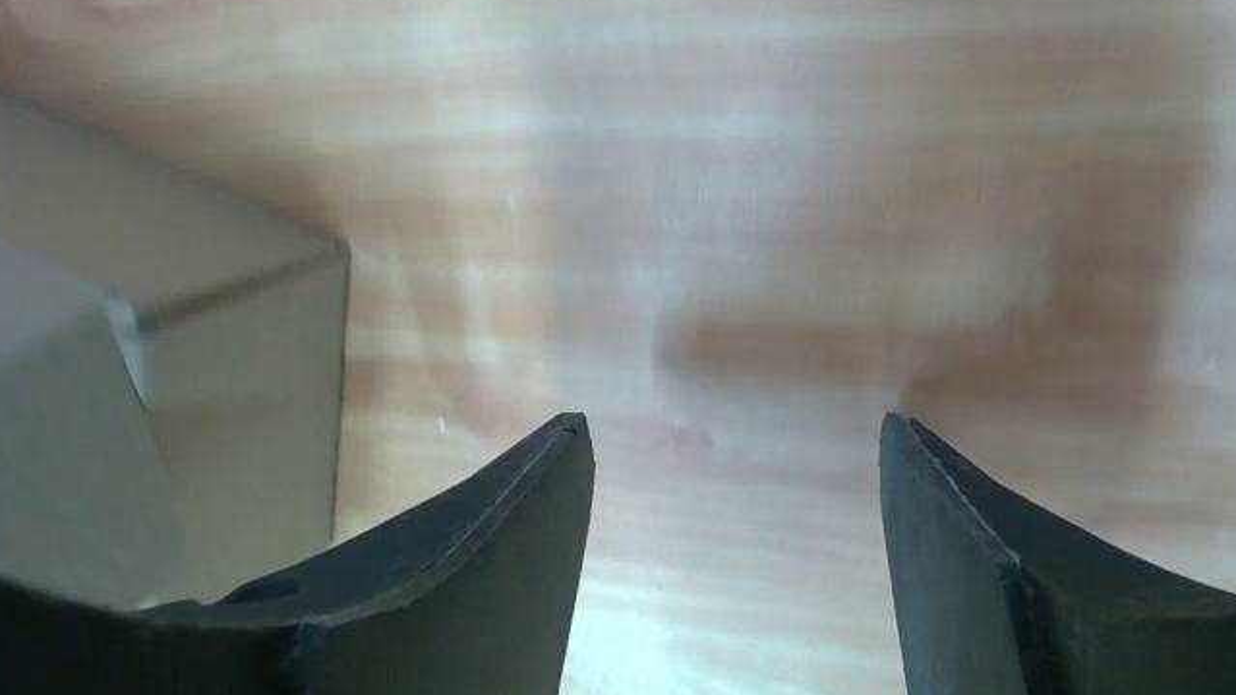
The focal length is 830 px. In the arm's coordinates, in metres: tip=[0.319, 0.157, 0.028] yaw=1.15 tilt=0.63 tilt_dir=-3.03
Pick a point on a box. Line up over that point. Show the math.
Box: at (136, 304)
Going straight down, the gripper lands at: (732, 405)
Offset right in the image ≈ -0.085 m
Offset up in the image ≈ 0.028 m
Image right, in the arm's axes = (cos(yaw), sin(yaw)) = (cos(1.15), sin(1.15)) = (0.408, 0.913)
Image up, in the arm's axes = (-sin(yaw), cos(yaw)) = (-0.913, 0.408)
Move = offset right × image right + offset up × image up = -0.085 × (0.408, 0.913) + 0.028 × (-0.913, 0.408) = (-0.060, -0.066) m
New position = tip + move = (0.319, 0.157) + (-0.060, -0.066) = (0.259, 0.091) m
Distance to move = √((-0.060)² + (-0.066)²) = 0.089 m
Already lined up (within 0.02 m)? 0.089 ≥ 0.02, so no
